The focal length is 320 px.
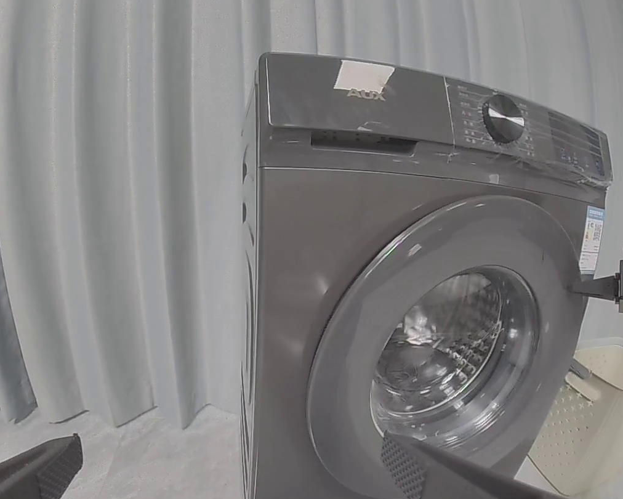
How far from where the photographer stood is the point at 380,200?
360mm

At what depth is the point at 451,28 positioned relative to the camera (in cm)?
80.8

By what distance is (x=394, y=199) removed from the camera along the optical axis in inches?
14.34

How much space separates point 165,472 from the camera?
636 mm

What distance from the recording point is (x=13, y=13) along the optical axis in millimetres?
460

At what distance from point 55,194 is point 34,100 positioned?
25.7cm

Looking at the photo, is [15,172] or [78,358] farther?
[78,358]

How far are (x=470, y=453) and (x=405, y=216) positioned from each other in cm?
46.1

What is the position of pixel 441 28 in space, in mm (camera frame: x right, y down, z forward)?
(402, -626, 825)

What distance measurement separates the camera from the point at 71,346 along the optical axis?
0.714 metres

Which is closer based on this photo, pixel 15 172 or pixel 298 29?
pixel 15 172

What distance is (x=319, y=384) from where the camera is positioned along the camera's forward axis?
35.6 cm

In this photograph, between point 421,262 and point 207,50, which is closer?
point 421,262

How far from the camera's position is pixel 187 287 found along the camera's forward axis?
778 mm

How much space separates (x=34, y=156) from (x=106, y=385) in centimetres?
65.9

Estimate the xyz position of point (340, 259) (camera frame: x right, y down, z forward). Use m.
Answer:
(0.032, 0.011, 0.363)

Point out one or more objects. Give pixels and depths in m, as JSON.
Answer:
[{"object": "curtain", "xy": [125, 114], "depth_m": 0.661}]

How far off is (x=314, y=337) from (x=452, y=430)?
34.0 cm
